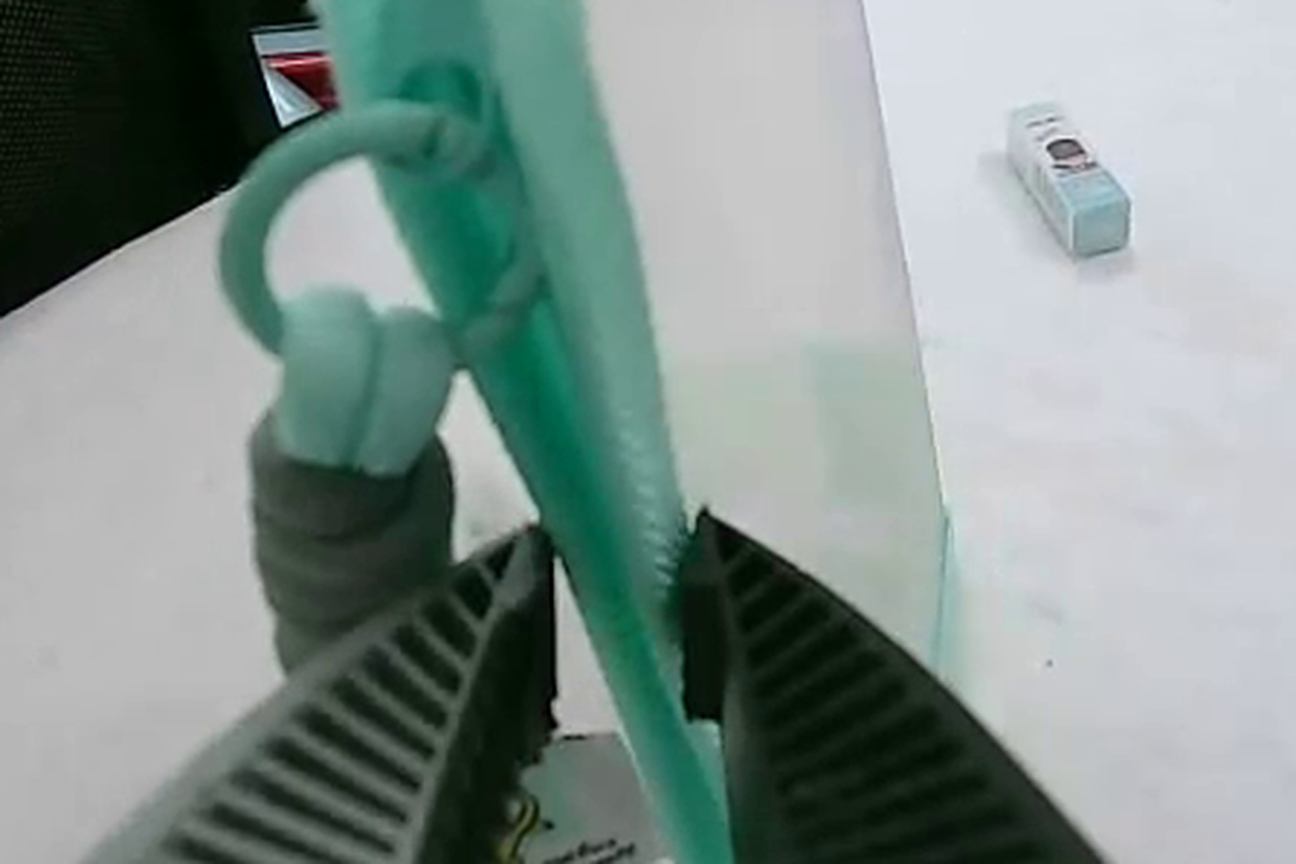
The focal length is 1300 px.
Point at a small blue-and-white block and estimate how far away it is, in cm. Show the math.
Pixel: (1065, 178)
Edges: (1034, 201), (1097, 160)
Span in pixels = √((1097 − 1034)² + (201 − 160)²) = 75 px
Real span ≈ 2.1 cm
Distance from the camera = focal length × real span / span in pixels = 1300 × 2.1 / 75 = 36.4 cm
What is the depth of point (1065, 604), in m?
0.280
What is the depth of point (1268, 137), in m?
0.394
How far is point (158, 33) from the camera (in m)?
0.617
